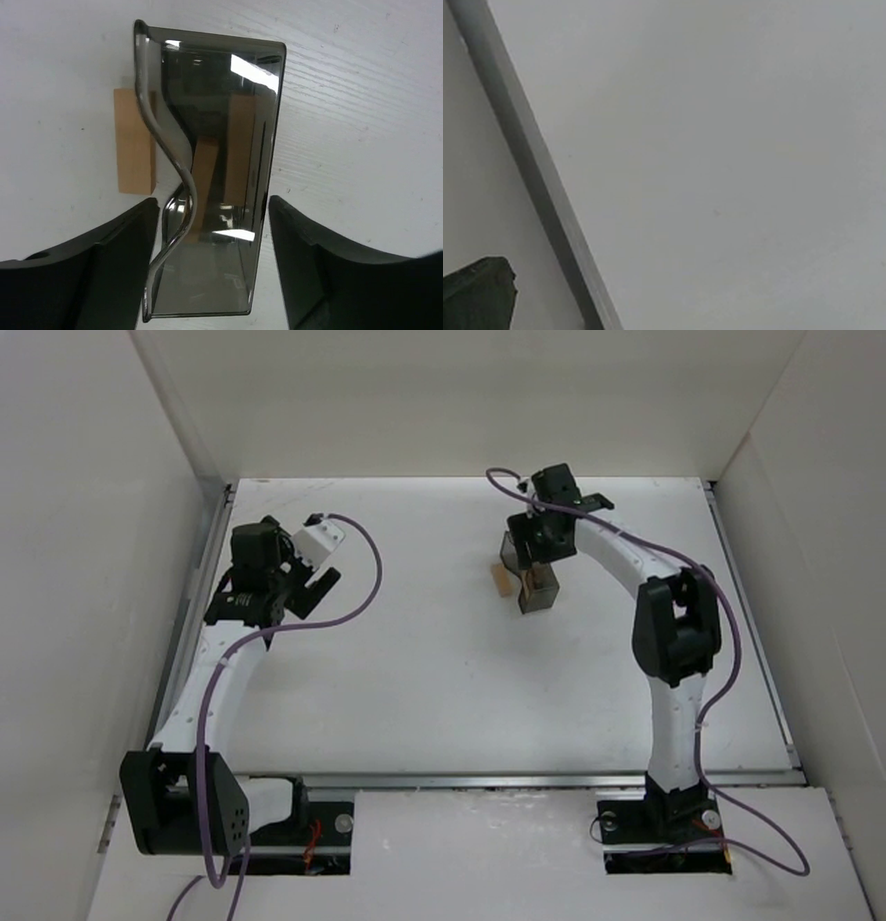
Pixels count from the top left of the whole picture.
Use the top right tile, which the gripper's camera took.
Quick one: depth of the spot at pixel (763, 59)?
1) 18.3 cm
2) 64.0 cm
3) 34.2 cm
3)

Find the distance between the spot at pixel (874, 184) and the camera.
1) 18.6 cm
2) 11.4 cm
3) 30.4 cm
3)

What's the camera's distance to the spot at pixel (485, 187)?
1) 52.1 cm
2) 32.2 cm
1)

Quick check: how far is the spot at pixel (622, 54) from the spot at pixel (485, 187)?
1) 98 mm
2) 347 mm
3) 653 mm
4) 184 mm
4)

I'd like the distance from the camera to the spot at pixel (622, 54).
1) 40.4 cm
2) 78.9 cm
1)

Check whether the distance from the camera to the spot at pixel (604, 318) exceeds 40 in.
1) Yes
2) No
2)

